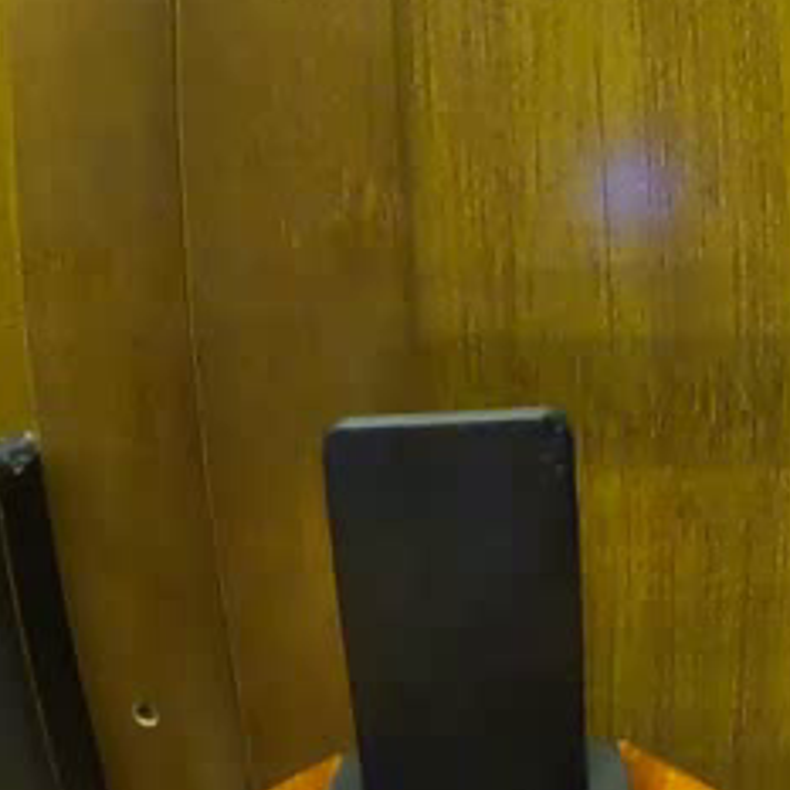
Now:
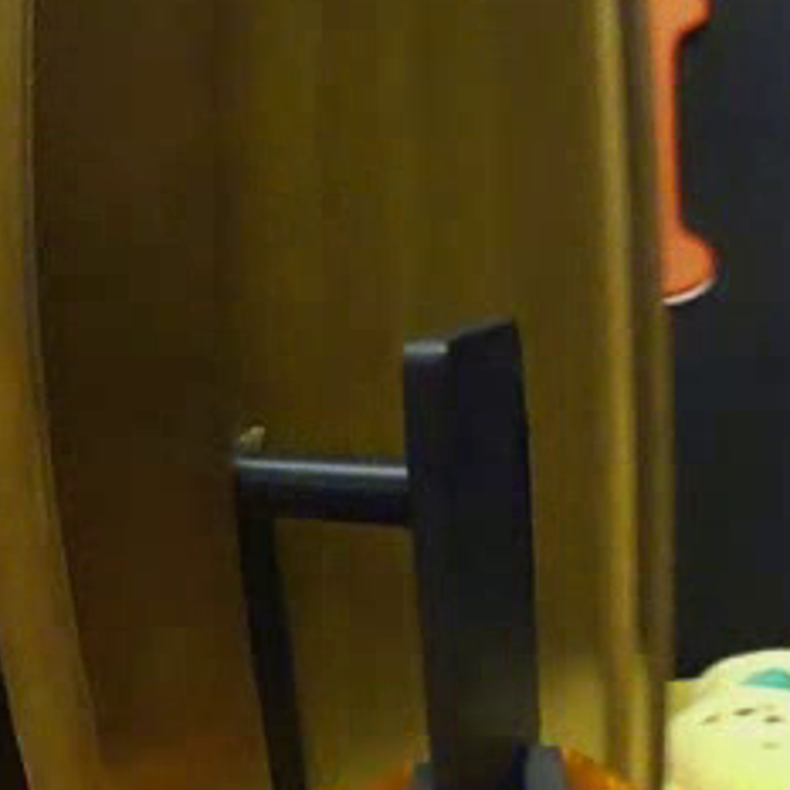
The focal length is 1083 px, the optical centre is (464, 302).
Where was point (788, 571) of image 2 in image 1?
out of view
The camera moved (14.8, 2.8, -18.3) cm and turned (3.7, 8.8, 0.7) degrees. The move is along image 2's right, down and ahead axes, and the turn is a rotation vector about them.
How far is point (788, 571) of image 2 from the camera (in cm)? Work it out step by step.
In image 1: out of view, so can't triangulate
Depth by eye ≈ 100.0 cm
